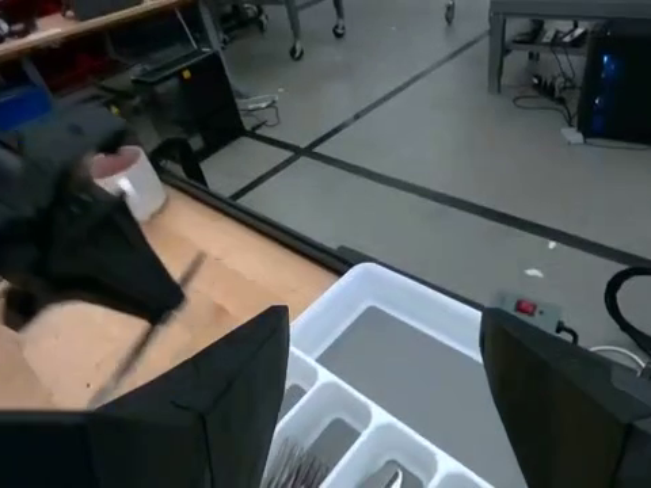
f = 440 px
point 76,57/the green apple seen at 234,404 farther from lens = Not found
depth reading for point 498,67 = 2.65 m
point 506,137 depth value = 2.28 m
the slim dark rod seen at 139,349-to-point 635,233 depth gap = 1.11 m
